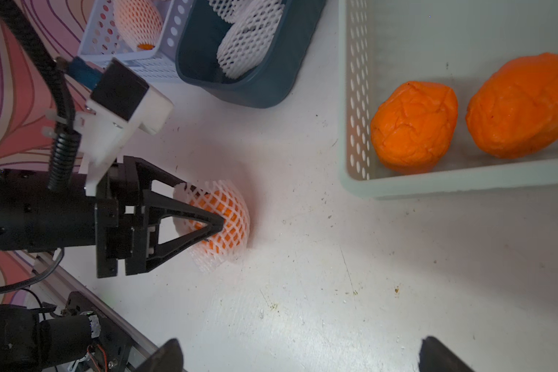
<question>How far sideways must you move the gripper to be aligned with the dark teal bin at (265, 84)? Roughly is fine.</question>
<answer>4 centimeters to the left to line up with the dark teal bin at (265, 84).</answer>
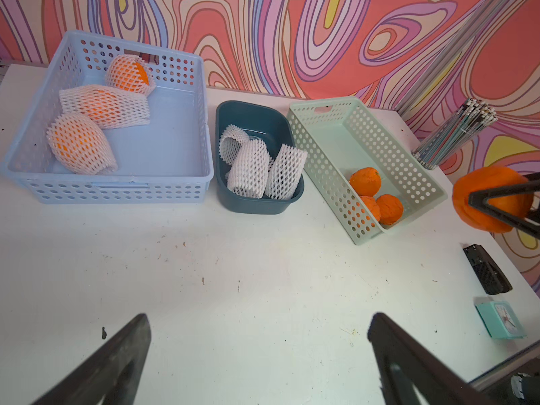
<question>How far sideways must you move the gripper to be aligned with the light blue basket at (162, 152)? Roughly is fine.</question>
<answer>19 centimeters to the left to line up with the light blue basket at (162, 152).</answer>
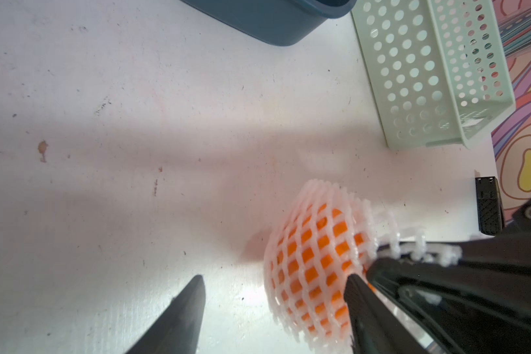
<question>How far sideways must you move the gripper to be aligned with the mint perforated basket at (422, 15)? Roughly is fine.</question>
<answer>14 centimeters to the right to line up with the mint perforated basket at (422, 15).</answer>
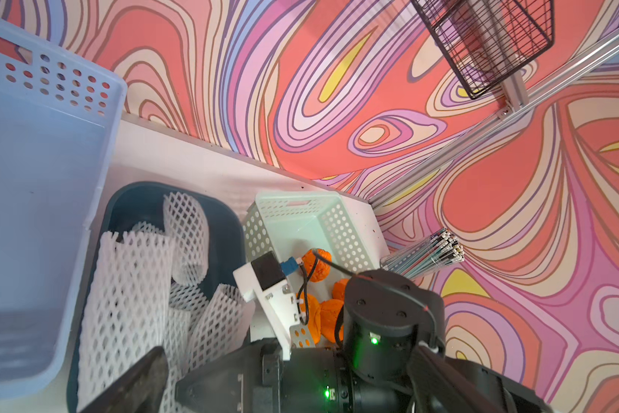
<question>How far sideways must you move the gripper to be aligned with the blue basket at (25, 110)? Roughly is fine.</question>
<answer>34 centimeters to the left to line up with the blue basket at (25, 110).</answer>
